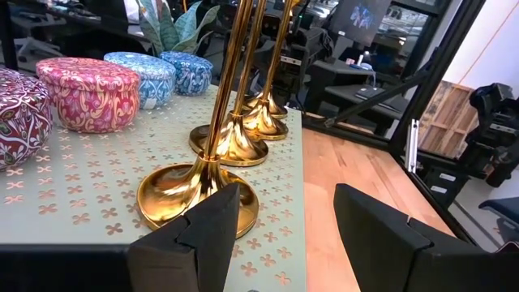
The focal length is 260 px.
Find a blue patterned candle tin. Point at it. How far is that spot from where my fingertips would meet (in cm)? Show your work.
Where the fingertips would meet: at (286, 194), depth ≈ 11.0 cm
Blue patterned candle tin: at (154, 69), depth ≈ 24.5 cm
Ahead = object depth - fingertip depth = 24.5 - 11.0 = 13.5 cm
Right of the fingertips ≈ -11.1 cm
Down from the fingertips ≈ -9.3 cm
Total distance = sqrt(ahead^2 + right^2 + down^2) = sqrt(13.5^2 + (-11.1)^2 + (-9.3)^2) = 19.8 cm
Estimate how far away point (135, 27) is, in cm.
195.1
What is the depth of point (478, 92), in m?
0.935
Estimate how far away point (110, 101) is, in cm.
17.6
